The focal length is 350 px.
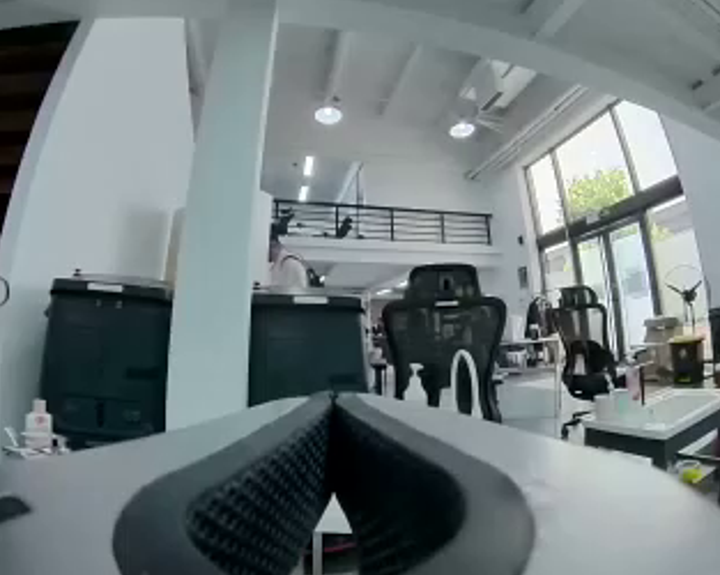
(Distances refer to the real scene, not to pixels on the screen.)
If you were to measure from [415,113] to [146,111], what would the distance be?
250.33 inches

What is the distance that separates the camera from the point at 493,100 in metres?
5.167

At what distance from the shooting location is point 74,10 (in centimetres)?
107.0

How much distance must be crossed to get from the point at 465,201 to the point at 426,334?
6.518 metres

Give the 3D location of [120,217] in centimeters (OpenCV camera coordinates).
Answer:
(-156.7, -41.1, 195.4)

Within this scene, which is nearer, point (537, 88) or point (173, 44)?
point (173, 44)

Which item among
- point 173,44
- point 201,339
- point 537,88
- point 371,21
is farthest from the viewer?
point 537,88

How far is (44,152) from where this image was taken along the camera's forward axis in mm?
1085

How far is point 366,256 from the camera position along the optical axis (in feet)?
21.951

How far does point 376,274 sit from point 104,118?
586.2cm

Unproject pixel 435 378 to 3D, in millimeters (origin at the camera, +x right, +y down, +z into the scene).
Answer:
(327, 396, 1516)

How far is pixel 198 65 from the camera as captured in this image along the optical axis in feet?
17.540

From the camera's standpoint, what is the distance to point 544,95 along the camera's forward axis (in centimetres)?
530.0

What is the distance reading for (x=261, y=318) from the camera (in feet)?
4.320

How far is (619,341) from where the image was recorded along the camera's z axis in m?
5.250

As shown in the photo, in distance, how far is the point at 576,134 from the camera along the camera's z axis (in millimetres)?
5608

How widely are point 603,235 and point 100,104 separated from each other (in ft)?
22.631

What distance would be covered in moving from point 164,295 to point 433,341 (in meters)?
1.102

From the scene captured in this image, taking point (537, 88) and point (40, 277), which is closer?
point (40, 277)

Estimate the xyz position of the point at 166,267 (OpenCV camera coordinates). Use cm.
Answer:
(-175.7, -13.2, 291.7)

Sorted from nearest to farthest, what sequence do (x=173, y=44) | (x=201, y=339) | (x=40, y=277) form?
(x=201, y=339)
(x=40, y=277)
(x=173, y=44)

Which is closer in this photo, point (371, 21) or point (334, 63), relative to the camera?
point (371, 21)

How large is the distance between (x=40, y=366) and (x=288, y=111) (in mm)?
6745
